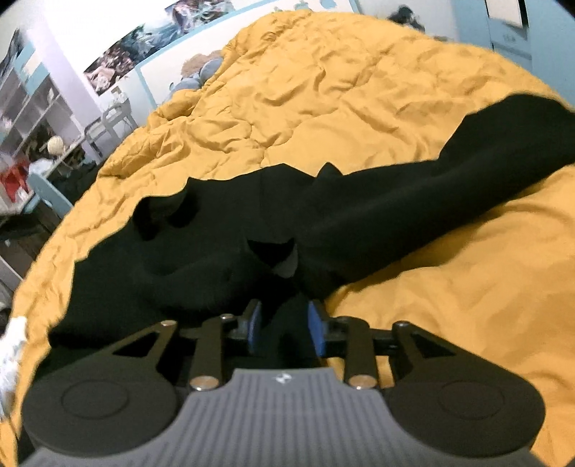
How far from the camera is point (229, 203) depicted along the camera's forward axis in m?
0.384

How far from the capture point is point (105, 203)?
26.97 inches

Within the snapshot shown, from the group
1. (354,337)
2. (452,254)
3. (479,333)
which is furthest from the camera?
(452,254)

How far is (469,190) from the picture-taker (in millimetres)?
185

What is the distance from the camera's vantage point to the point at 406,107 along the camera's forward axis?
32.4 centimetres

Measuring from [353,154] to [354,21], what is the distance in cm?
49.0

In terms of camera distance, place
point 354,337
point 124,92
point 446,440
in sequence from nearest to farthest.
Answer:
point 446,440 → point 354,337 → point 124,92

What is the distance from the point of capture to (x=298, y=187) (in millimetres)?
337

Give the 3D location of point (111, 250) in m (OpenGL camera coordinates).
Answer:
(-0.332, -0.014, -0.441)

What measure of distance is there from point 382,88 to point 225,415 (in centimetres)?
46.9

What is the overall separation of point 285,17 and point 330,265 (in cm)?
111.7

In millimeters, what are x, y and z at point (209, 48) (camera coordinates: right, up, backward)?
(-490, 1270, -1380)

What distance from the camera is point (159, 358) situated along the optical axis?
0.210 feet

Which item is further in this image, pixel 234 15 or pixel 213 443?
pixel 234 15

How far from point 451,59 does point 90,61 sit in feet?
7.587

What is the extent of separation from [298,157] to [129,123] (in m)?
1.777

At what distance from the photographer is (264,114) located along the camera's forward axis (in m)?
0.545

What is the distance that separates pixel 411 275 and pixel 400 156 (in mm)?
174

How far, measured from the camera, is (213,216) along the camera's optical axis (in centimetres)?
38.6

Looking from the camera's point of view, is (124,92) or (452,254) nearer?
(452,254)

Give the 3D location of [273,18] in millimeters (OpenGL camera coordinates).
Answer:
(-48, 978, -874)

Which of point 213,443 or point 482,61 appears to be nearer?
point 213,443

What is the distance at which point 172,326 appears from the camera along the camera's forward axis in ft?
0.281
